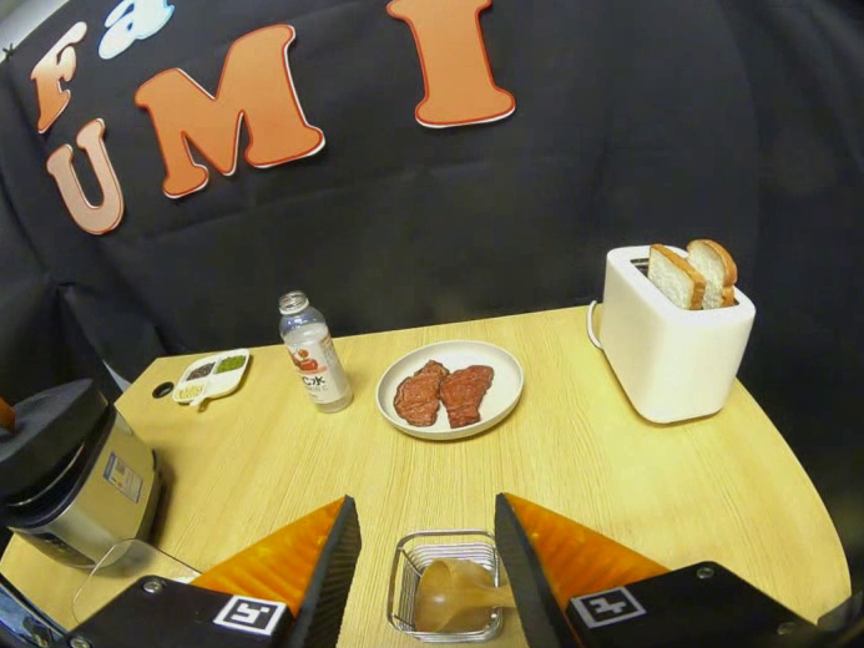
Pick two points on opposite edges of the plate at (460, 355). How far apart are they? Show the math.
Physical size ≈ 20.0 cm
Opposite edges: (377, 390), (521, 390)
Size in the image = 521 − 377 = 144 px
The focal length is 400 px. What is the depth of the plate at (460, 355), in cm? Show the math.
Depth = focal length × physical size / size in the image = 400 × 20.0 / 144 = 55.6 cm
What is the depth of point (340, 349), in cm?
73.1
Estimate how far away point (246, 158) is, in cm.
60.4
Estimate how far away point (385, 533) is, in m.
0.356
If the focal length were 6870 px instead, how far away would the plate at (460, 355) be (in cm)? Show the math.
Depth = focal length × physical size / size in the image = 6870 × 20.0 / 144 = 954.2 cm
